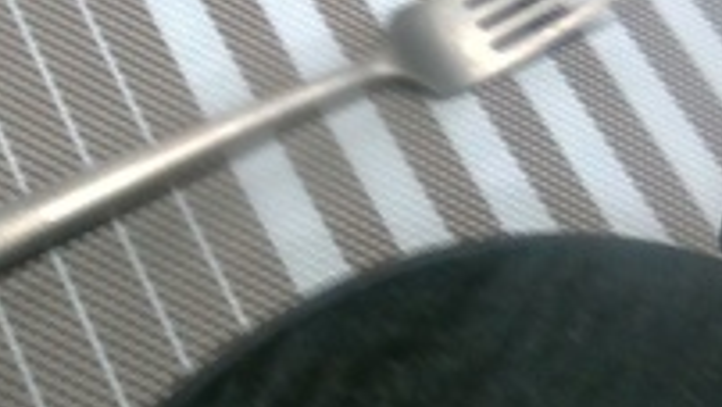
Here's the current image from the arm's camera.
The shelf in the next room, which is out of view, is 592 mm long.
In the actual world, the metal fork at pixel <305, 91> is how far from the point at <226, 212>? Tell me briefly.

distance from the metal fork at pixel <305, 91> to the point at <226, 212> is roughly 3.2 centimetres

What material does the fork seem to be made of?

Silvery metal

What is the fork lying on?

A striped woven mat

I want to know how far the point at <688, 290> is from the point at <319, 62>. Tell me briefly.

The straight-line distance between the point at <688, 290> and the point at <319, 62> is 8.4 centimetres.

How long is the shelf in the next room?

The shelf in the next room is 592 mm long.

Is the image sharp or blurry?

Blurry

